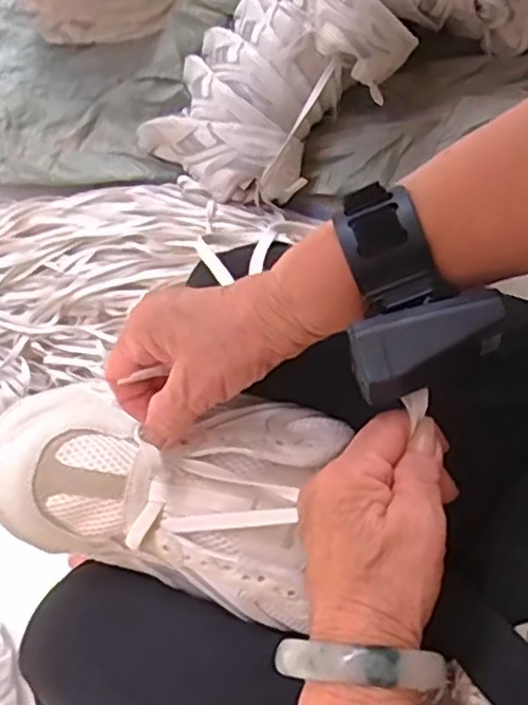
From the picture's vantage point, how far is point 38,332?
0.861m

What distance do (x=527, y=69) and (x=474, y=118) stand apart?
0.140 m

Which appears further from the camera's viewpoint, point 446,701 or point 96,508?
point 96,508

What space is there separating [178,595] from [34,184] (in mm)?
706

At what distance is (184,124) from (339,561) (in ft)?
2.323

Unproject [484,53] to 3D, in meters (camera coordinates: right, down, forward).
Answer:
(0.315, -0.424, 0.944)

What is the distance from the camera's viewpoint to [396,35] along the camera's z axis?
77.7 centimetres

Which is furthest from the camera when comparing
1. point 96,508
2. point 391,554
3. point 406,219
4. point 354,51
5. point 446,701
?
point 354,51

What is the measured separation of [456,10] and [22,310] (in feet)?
2.097

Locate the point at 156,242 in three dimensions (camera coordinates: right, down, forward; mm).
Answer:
(-124, -133, 848)

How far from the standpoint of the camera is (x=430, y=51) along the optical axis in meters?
0.958

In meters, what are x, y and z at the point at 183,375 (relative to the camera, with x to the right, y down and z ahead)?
(-0.036, 0.011, 0.334)

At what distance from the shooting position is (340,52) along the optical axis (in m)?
0.788

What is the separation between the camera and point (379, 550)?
0.265m

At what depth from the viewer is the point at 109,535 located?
15.29 inches

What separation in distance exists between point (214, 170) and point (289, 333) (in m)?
0.572

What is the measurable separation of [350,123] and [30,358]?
52.3 centimetres

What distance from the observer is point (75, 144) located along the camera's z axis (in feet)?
3.122

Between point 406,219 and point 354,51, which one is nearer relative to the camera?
point 406,219

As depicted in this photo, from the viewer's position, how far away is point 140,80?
97.3cm

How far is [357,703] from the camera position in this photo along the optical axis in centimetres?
24.6

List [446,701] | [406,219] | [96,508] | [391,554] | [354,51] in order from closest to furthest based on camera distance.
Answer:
1. [391,554]
2. [406,219]
3. [446,701]
4. [96,508]
5. [354,51]
